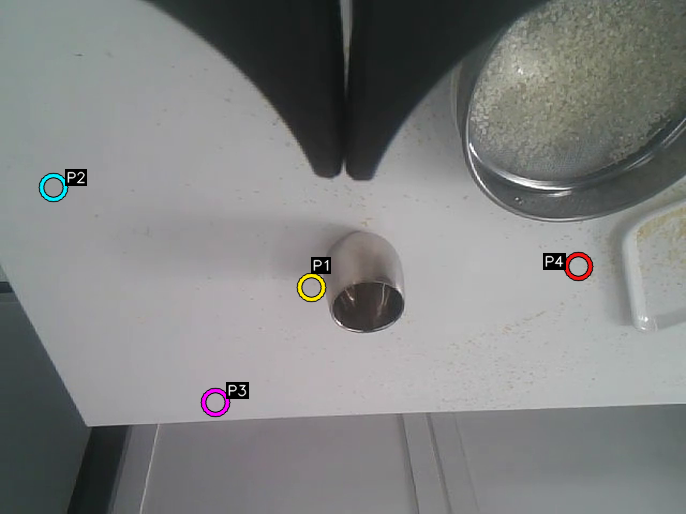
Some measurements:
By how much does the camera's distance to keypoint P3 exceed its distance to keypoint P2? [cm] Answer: 23.3 cm.
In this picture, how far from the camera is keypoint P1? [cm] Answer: 54.9 cm.
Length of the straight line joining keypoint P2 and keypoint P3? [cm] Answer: 33.8 cm.
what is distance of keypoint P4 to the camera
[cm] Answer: 56.2 cm.
